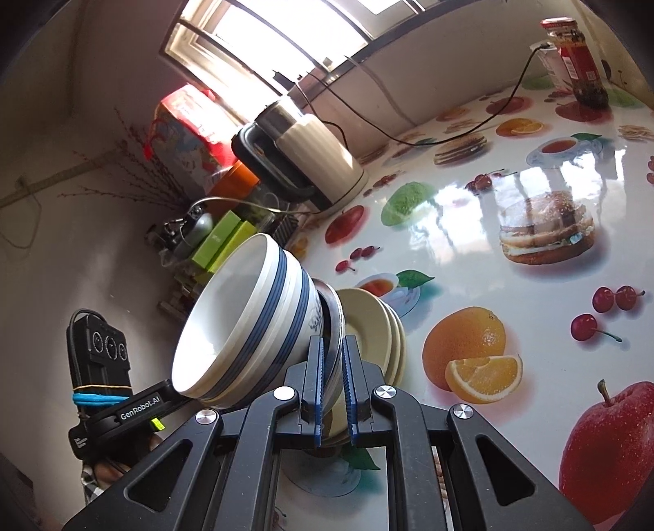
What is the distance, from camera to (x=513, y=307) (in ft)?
0.458

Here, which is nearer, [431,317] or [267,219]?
[431,317]

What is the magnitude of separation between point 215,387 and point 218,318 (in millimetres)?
88

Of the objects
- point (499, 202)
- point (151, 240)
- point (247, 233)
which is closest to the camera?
point (499, 202)

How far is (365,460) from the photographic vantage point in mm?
147

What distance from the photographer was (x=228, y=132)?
22.86 inches

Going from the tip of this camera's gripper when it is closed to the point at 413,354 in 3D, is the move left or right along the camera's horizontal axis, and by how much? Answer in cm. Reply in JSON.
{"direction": "right", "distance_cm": 6.6}

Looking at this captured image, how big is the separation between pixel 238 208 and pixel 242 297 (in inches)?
19.38

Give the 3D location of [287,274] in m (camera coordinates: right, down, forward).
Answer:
(-0.020, -0.001, 0.125)

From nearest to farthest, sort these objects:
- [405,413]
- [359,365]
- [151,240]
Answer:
[405,413] → [359,365] → [151,240]

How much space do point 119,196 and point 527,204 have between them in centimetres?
122.5

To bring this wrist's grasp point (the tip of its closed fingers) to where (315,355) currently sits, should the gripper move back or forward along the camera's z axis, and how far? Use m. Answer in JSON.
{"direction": "back", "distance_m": 0.027}

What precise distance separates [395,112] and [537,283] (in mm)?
515

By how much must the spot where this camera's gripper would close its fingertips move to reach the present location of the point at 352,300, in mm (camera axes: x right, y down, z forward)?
(23, -16, 96)

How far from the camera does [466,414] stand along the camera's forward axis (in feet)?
0.199

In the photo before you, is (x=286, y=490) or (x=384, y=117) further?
(x=384, y=117)

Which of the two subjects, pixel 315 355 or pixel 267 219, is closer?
pixel 315 355

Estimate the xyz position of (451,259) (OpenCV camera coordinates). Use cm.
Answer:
(11.3, -1.6, 20.7)

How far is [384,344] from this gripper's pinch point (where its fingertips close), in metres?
0.056

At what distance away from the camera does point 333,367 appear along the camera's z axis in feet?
0.405

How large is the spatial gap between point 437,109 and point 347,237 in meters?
0.386

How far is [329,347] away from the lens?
12.9cm

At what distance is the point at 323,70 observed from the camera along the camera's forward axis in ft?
1.464

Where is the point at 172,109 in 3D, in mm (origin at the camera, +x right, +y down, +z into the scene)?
(-408, -446, 461)

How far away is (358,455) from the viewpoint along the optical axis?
154 millimetres

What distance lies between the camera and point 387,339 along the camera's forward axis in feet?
0.550

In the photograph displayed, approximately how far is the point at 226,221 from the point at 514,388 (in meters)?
0.587
